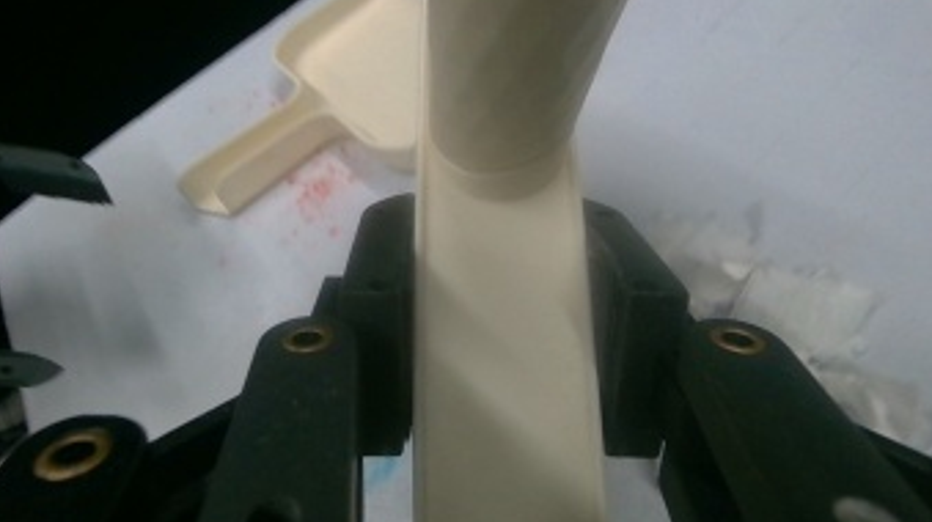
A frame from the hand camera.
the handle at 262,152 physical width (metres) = 0.030
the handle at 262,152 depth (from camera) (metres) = 0.293
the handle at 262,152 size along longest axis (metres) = 0.084
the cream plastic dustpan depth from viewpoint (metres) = 0.363
